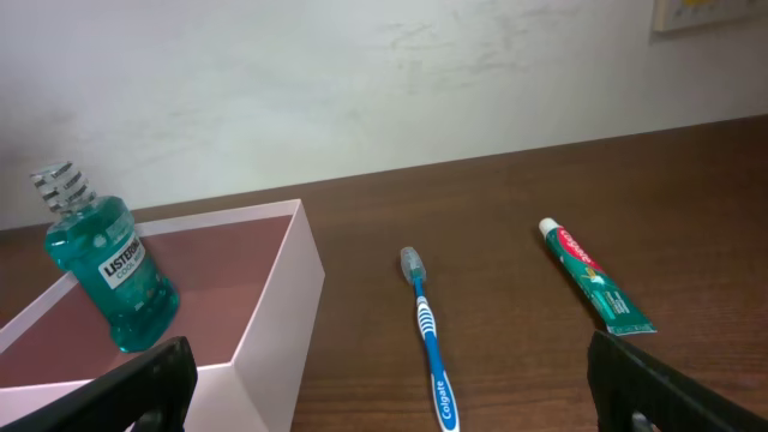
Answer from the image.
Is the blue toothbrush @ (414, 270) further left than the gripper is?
No.

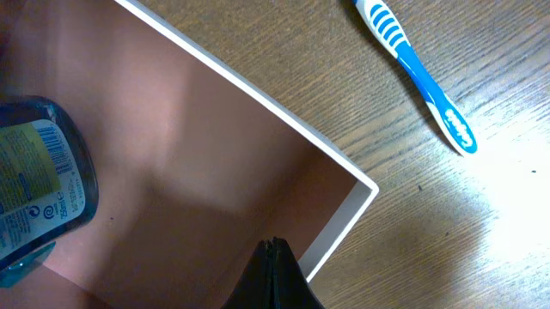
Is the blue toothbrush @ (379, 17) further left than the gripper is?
No.

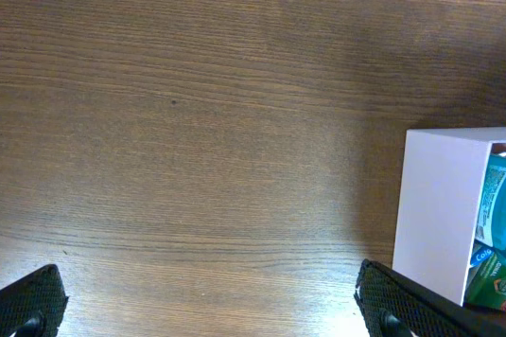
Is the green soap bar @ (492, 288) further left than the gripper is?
No.

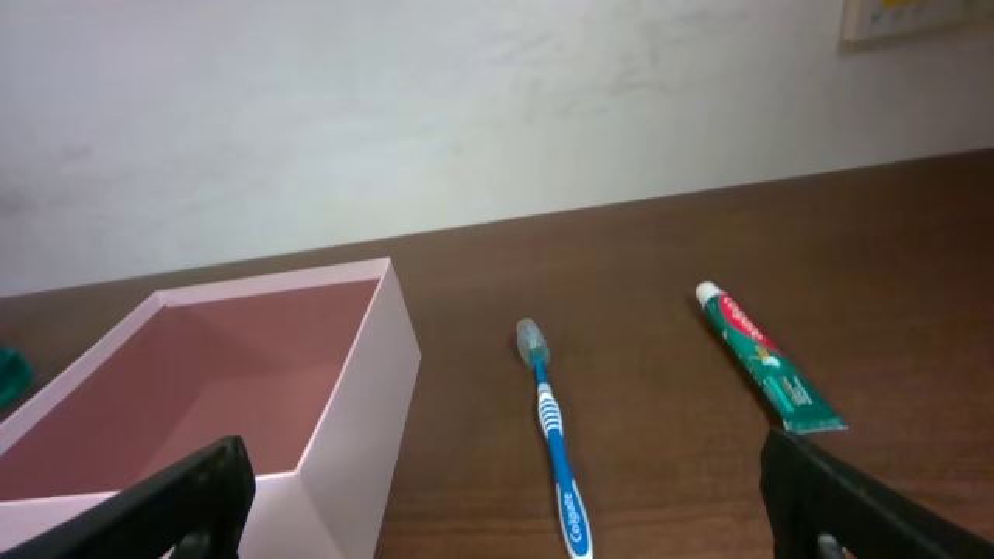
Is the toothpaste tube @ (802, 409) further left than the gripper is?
No.

